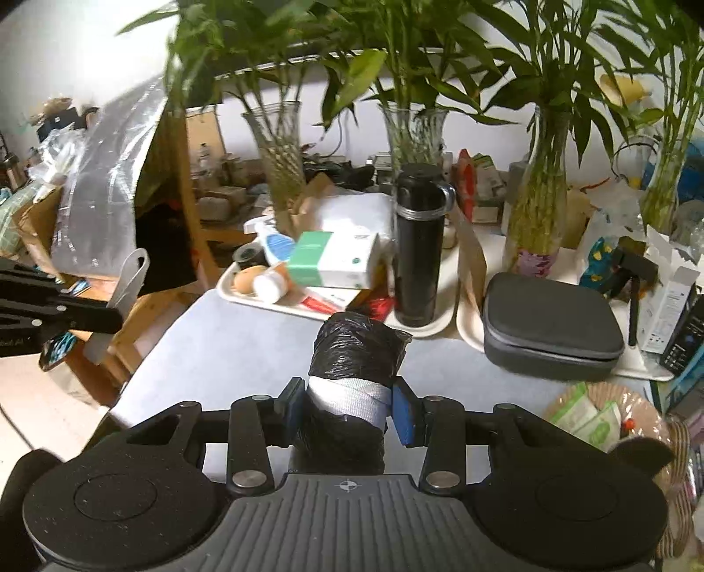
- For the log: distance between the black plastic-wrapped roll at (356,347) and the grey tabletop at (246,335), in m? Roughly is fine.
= 0.41
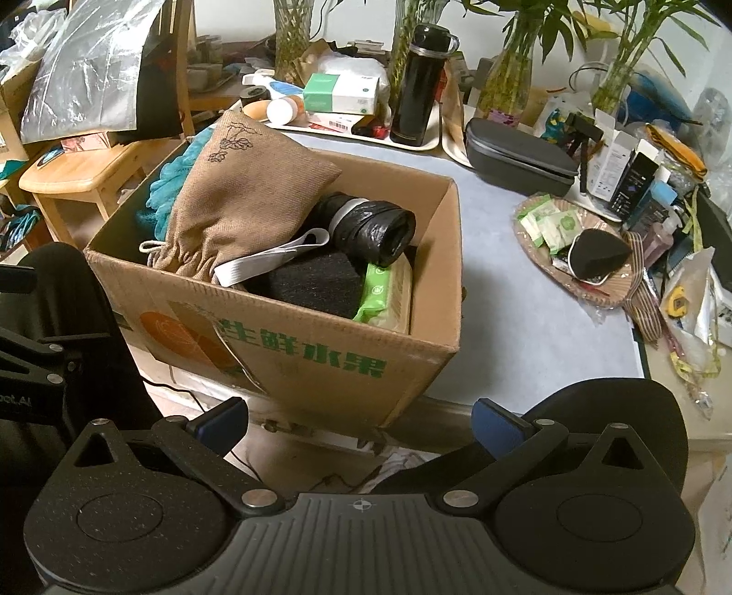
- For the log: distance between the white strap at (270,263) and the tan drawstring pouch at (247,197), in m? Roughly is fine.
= 0.05
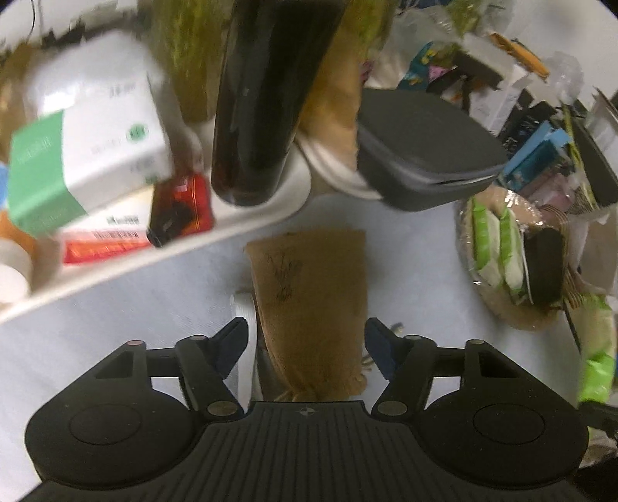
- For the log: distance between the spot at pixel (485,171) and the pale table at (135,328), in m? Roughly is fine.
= 0.37
